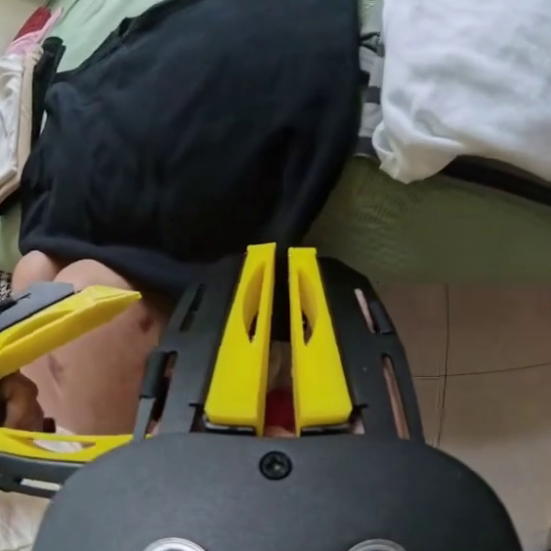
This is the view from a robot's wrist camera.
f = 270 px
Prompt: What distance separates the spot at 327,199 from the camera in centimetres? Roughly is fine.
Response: 17 cm

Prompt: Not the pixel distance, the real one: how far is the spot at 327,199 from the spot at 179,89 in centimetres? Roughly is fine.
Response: 16 cm

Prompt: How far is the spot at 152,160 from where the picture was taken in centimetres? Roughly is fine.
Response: 21 cm

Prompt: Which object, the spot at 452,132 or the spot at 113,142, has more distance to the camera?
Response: the spot at 113,142

